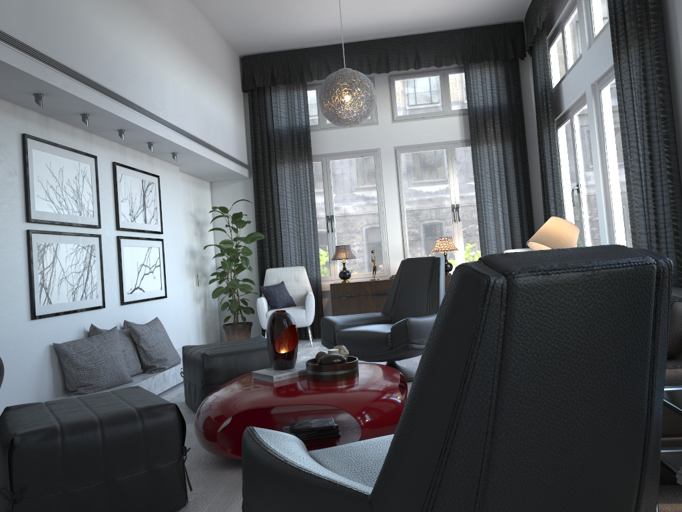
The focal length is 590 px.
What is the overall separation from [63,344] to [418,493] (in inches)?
128

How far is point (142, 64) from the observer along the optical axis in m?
4.27

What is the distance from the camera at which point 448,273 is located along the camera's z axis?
20.3 feet

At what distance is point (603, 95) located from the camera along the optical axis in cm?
460

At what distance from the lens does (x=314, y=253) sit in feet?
21.8

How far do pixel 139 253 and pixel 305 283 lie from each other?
216 centimetres

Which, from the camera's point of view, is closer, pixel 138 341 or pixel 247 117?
pixel 138 341

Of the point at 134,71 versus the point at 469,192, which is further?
the point at 469,192

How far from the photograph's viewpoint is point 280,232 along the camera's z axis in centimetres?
671

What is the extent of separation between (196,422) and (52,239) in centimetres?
178

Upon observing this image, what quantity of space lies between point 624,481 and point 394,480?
386 millimetres

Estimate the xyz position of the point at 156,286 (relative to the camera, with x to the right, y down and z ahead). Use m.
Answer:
(-1.57, 0.46, 5.04)

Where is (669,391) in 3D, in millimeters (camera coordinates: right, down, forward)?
(891, 431, 1603)

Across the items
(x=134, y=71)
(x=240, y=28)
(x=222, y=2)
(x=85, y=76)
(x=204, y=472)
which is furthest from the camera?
(x=240, y=28)

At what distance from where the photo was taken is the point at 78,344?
3.66 metres

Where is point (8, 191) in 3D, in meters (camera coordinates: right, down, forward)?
(-1.86, -0.23, 3.30)

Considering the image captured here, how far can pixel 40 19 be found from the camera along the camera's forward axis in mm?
3090

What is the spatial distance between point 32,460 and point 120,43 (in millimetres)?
2942

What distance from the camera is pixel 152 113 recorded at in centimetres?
435

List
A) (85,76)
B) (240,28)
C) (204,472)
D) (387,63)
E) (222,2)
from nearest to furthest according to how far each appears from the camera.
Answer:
(204,472)
(85,76)
(222,2)
(240,28)
(387,63)

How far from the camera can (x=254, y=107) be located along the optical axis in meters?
6.84

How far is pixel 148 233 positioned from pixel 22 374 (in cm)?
187

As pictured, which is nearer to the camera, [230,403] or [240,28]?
[230,403]
